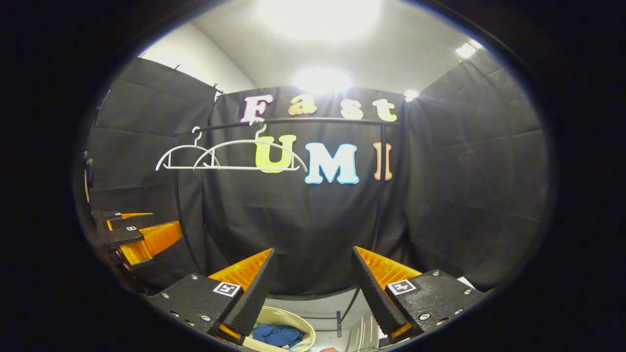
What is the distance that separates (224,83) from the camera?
5.940 feet

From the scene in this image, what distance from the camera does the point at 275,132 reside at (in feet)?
3.535

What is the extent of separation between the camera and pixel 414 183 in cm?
92.7

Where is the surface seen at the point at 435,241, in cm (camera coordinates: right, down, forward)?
(69.7, 40.1, 62.8)

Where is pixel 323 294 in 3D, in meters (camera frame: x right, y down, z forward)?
(0.083, 1.138, 1.023)

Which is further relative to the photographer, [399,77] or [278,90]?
[399,77]

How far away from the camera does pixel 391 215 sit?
1031 mm

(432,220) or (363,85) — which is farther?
(363,85)

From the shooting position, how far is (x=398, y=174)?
1.029 meters

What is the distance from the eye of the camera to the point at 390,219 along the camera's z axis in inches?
40.61

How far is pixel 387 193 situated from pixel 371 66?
248.8 centimetres

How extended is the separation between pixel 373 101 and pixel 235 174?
50.23 inches

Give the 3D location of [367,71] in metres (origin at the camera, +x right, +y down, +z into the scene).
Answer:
(0.948, -2.186, 2.013)

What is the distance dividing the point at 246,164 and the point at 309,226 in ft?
2.145

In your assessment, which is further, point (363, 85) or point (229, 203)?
point (363, 85)

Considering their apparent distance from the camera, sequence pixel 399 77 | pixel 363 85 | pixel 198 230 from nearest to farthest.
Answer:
pixel 198 230 → pixel 399 77 → pixel 363 85

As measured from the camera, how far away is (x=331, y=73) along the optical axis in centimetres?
227.5

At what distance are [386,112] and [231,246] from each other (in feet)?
5.692

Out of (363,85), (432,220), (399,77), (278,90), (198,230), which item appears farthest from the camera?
(363,85)

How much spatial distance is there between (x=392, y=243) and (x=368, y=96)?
135.2cm

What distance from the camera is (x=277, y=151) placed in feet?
3.457

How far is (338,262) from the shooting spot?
100.6cm

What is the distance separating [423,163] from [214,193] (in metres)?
1.509
